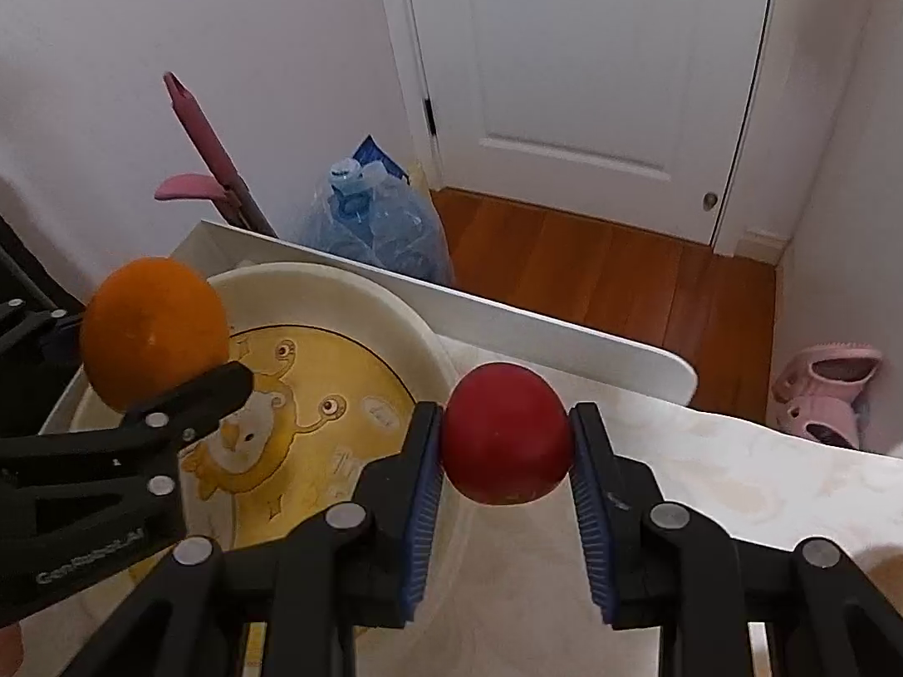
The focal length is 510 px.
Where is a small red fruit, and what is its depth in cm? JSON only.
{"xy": [507, 444], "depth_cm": 10.5}
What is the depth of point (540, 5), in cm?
91.7
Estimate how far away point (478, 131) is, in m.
1.242
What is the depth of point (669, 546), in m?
0.068
